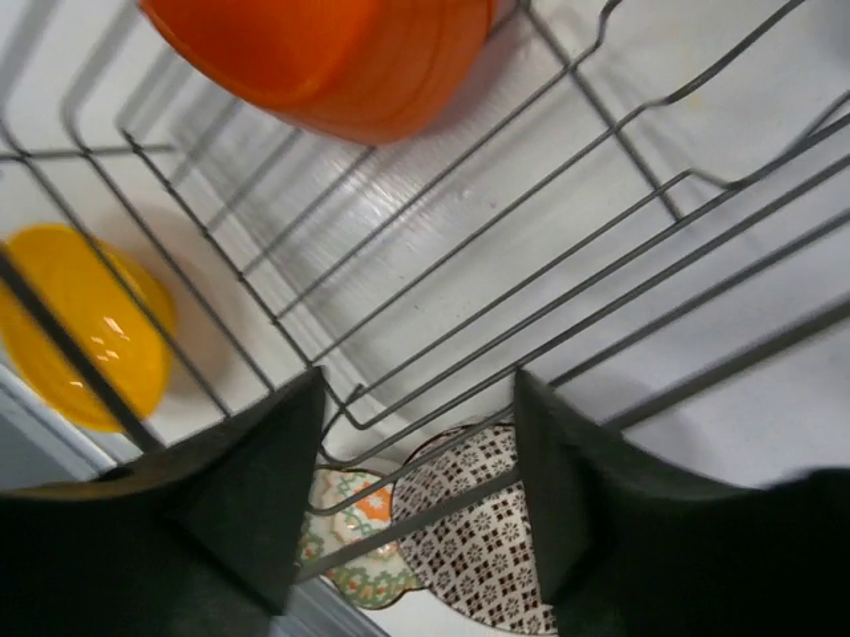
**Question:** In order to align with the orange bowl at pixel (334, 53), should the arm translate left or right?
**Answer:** Left.

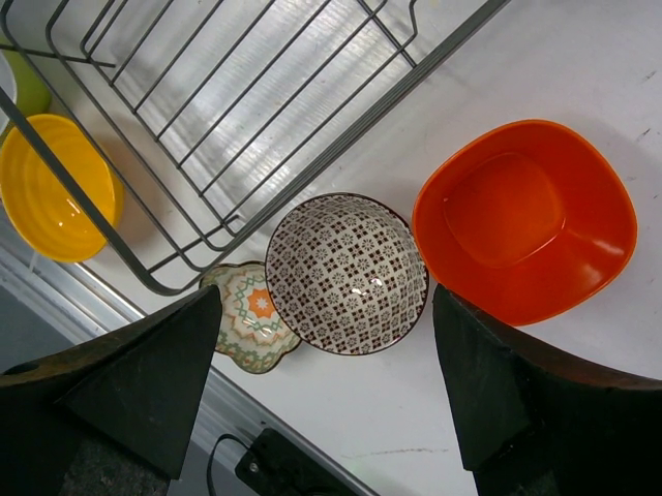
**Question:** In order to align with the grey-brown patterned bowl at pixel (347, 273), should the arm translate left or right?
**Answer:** Right.

